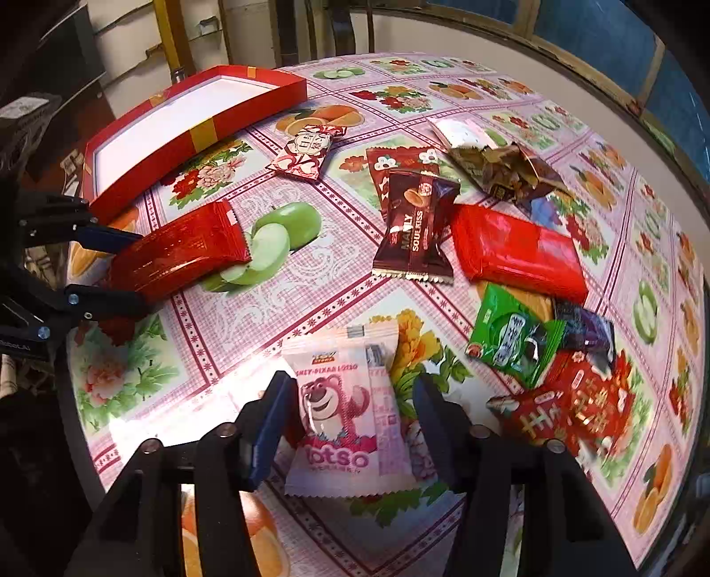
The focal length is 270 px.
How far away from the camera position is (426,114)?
235 mm

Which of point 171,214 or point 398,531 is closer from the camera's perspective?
point 398,531

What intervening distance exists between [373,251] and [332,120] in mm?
163

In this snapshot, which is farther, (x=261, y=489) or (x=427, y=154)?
(x=427, y=154)

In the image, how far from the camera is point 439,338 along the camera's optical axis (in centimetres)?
13.9

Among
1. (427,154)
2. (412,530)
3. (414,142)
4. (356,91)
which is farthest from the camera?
(356,91)

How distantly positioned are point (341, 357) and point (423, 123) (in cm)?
24.8

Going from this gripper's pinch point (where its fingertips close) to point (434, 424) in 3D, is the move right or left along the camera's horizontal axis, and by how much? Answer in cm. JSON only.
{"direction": "right", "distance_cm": 2.8}

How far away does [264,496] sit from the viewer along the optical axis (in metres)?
0.10

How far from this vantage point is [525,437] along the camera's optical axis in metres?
0.10

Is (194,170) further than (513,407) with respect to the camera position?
Yes

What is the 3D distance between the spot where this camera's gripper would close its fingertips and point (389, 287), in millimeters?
55

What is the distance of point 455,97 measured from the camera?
0.27m

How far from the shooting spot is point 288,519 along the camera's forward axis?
9.7 cm

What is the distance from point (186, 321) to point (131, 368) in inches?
2.01

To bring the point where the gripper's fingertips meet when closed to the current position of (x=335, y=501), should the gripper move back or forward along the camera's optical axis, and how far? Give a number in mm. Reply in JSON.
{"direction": "back", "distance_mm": 26}

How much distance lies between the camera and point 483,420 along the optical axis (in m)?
0.12

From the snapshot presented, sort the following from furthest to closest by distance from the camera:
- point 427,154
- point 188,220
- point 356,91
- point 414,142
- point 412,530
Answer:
1. point 356,91
2. point 414,142
3. point 427,154
4. point 188,220
5. point 412,530

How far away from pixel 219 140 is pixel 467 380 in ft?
0.94

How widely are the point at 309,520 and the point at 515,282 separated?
0.17 meters

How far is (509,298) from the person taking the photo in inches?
5.25

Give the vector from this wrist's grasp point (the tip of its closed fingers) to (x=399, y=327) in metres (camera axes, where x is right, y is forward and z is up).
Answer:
(0.024, 0.012, 0.025)

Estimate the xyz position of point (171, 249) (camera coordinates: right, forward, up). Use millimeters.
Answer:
(-112, 141, 35)

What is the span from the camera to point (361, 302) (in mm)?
146

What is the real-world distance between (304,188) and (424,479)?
19.4 cm

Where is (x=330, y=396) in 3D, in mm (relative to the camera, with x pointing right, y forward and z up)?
(-8, 109, -37)

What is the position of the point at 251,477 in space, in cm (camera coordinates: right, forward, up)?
(-2.9, 6.4, -4.9)
